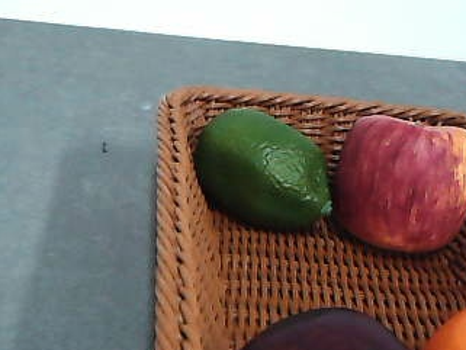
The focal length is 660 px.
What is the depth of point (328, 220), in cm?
38.5
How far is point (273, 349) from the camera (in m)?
0.211
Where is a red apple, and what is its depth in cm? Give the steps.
Pixel: (407, 177)
Opposite edges: (396, 248), (415, 124)
Size in pixels = √((415 - 396)² + (248 - 124)²) = 125 px
Actual size ≈ 6.4 cm
Distance = focal length × actual size / size in pixels = 660 × 6.4 / 125 = 33.8 cm
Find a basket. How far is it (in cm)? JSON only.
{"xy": [230, 276], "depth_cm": 33.2}
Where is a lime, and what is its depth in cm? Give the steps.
Pixel: (262, 173)
Opposite edges: (199, 137), (330, 210)
Size in pixels = √((330 - 199)² + (210 - 137)²) = 150 px
Actual size ≈ 8.1 cm
Distance = focal length × actual size / size in pixels = 660 × 8.1 / 150 = 35.6 cm
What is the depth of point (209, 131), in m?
0.366
